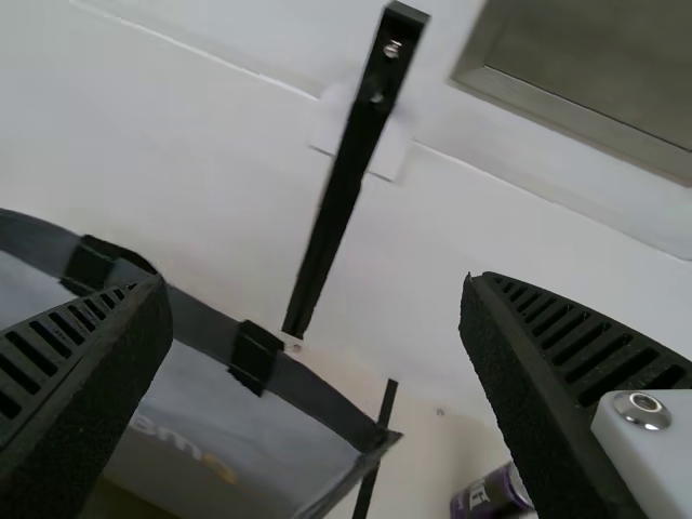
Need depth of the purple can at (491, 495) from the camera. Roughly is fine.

About 0.51 m.

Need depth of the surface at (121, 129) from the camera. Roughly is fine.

About 0.53 m.

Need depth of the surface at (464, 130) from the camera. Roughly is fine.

About 0.57 m.

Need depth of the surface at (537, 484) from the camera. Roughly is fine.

About 0.07 m.

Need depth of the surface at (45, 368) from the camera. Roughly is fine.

About 0.08 m.

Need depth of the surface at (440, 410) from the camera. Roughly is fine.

About 0.70 m.

